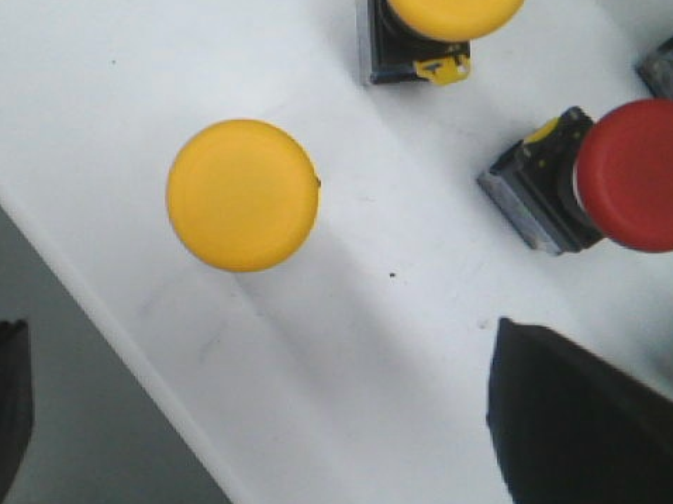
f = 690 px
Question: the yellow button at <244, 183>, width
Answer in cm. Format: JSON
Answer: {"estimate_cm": 3.7}

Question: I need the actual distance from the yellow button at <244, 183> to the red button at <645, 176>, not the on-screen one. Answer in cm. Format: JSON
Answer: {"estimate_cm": 9.8}

